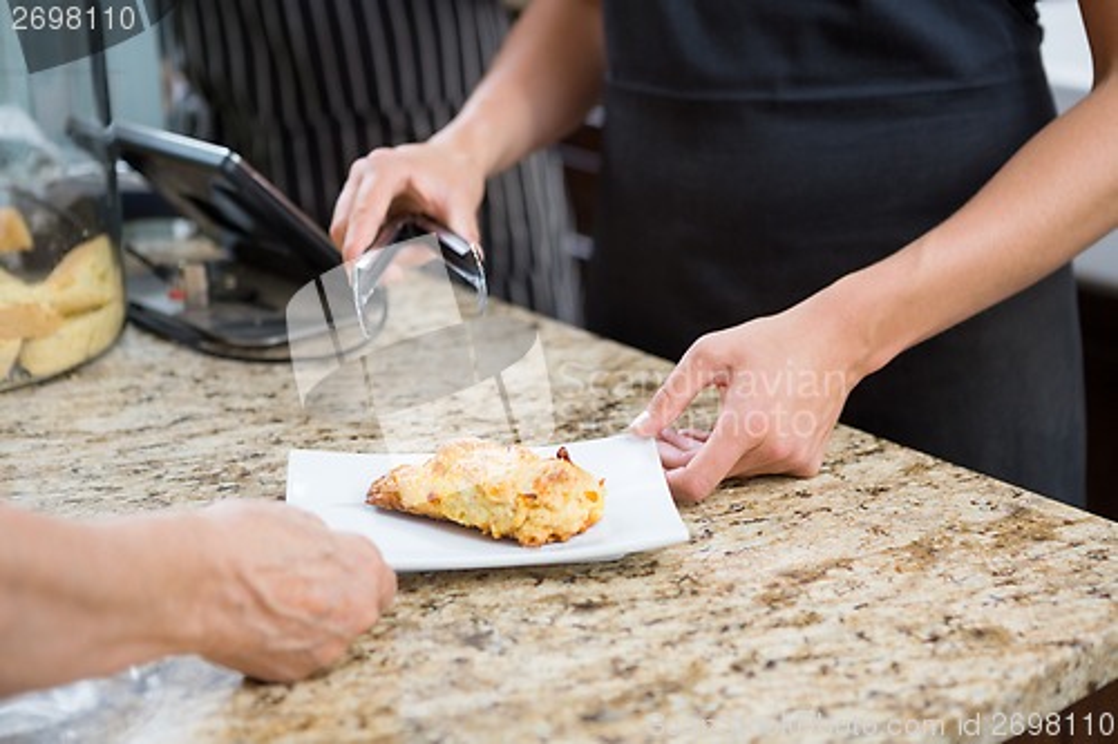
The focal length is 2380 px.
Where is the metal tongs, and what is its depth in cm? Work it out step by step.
Location: (412, 255)
Opposite edges: (349, 280), (479, 246)
Span in pixels = sqrt((479 - 349)**2 + (280 - 246)**2) = 134 px
True span ~ 8.0 cm
Depth = focal length * true span / span in pixels = 2380 * 8.0 / 134 = 142.1 cm
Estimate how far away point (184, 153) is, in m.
1.51
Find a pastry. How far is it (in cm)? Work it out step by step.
Location: (497, 492)
Opposite edges: (376, 481), (604, 501)
Span in pixels = sqrt((604 - 376)**2 + (501 - 481)**2) = 229 px
True span ~ 11.6 cm
Depth = focal length * true span / span in pixels = 2380 * 11.6 / 229 = 120.6 cm
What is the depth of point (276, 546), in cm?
110.2
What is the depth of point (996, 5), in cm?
147.6
